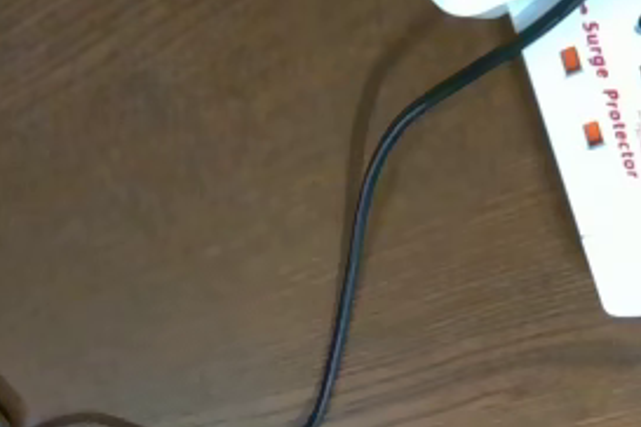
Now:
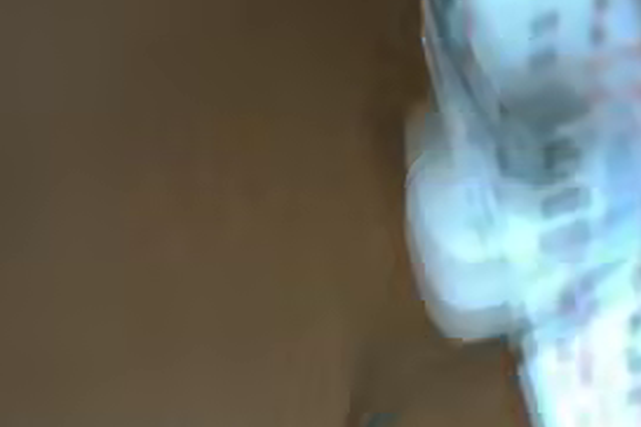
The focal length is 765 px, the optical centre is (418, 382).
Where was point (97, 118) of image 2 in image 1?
out of view
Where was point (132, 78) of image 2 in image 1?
out of view
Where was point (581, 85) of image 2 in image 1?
out of view
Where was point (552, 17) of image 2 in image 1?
out of view
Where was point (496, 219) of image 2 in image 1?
out of view
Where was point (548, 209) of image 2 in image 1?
out of view
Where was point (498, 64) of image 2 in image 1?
out of view
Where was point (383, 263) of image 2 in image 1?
out of view
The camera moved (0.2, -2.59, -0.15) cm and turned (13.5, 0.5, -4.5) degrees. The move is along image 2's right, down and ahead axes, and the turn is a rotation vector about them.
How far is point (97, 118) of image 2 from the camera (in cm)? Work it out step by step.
Match in image 1: out of view, so can't triangulate
Depth: about 30.8 cm
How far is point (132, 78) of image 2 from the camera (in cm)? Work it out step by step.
Match in image 1: out of view, so can't triangulate
Depth: about 30.1 cm
